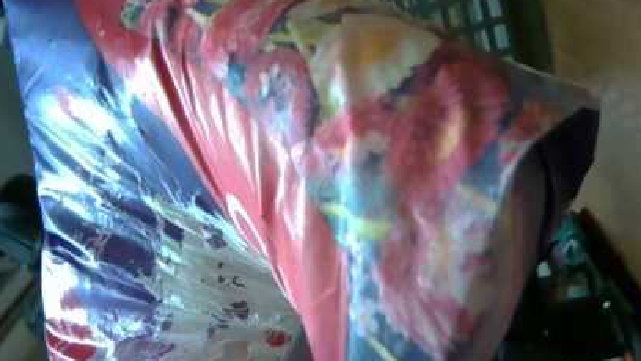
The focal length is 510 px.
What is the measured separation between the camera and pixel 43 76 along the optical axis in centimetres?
11.2

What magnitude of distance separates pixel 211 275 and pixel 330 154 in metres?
0.060

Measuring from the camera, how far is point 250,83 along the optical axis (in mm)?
84

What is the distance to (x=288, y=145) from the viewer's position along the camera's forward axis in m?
0.079

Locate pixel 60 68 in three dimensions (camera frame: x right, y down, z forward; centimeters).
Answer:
(-5.4, -2.4, 10.9)

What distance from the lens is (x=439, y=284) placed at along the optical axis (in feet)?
0.202

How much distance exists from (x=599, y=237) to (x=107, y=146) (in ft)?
1.743

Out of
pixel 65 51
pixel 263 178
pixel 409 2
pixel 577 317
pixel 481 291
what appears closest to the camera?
pixel 481 291

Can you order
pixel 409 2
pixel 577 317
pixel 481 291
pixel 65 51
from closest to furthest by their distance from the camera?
pixel 481 291
pixel 65 51
pixel 577 317
pixel 409 2

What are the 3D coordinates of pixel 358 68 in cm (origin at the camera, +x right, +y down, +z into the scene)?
(0.6, -1.7, 7.6)

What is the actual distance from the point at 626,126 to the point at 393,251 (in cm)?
38.8

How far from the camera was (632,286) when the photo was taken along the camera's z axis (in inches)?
17.97

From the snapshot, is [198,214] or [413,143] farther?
[198,214]

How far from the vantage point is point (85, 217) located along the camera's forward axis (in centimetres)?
12.9

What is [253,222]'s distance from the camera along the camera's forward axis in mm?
90

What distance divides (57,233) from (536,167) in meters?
0.116

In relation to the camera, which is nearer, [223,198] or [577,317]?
[223,198]

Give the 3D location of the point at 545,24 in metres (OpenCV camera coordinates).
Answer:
(0.233, -0.161, 0.497)

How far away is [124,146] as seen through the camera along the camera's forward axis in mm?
112

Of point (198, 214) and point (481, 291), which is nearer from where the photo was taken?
point (481, 291)

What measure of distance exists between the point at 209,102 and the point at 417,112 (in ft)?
0.129

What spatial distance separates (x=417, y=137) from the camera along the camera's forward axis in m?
0.068

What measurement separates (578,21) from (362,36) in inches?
16.15
